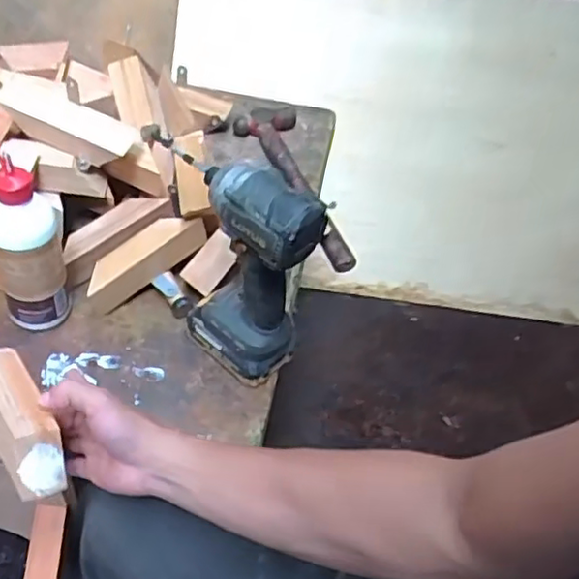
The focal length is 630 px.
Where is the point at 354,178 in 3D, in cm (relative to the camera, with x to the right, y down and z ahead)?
(13.7, -23.8, 151.2)

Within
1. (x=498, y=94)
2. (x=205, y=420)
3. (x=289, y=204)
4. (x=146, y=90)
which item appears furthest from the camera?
(x=498, y=94)

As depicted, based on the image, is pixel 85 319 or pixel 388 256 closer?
pixel 85 319

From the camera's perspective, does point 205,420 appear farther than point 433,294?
No

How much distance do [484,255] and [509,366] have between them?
271 millimetres

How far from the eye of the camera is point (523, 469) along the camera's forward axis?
380 millimetres

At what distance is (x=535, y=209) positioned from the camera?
159.6 cm

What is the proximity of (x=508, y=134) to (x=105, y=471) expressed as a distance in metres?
1.302

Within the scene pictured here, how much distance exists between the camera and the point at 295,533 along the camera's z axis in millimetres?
447

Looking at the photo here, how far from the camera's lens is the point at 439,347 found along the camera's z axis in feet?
4.938

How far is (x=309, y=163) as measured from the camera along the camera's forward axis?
949 mm

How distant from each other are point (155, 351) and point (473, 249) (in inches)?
42.23

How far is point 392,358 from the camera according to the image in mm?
1445

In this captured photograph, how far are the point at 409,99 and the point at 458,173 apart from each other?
0.199 metres

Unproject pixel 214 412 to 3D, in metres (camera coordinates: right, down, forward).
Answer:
(-0.081, 0.133, 0.662)

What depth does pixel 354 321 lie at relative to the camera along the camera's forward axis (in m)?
1.488

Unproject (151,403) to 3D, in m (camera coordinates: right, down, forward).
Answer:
(-0.147, 0.121, 0.651)

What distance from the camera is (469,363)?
58.68 inches

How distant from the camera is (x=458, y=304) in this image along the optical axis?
1.613m

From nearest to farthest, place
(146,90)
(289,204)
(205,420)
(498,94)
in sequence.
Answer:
1. (289,204)
2. (205,420)
3. (146,90)
4. (498,94)

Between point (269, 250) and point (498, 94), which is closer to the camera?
point (269, 250)

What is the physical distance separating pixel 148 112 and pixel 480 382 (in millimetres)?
970

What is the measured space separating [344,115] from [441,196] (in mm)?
295
